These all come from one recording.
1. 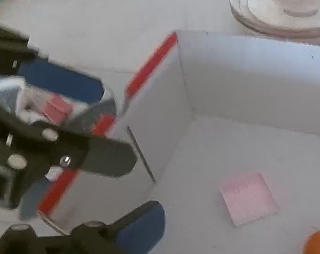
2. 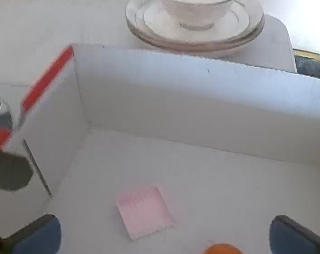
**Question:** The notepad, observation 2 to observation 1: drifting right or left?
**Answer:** Right.

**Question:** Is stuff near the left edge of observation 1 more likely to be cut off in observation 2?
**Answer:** Yes.

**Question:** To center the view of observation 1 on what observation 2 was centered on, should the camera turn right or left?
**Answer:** Right.

